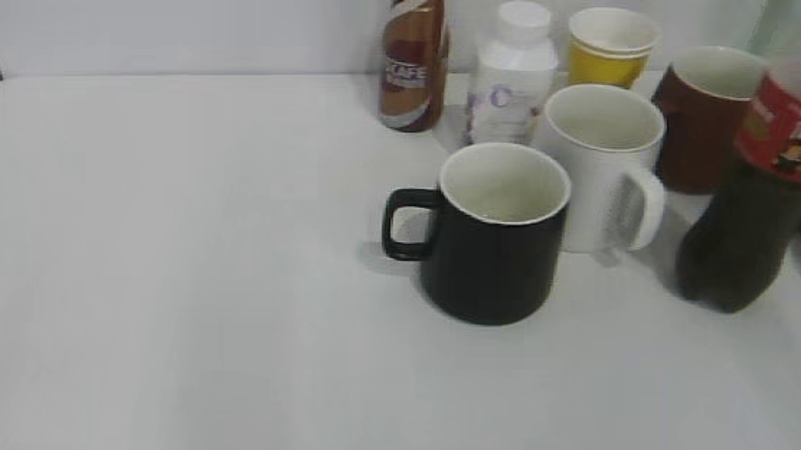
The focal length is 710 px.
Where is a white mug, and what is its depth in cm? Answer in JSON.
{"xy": [601, 130], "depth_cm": 51.5}
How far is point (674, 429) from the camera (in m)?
0.41
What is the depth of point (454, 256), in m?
0.43
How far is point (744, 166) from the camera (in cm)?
41.0
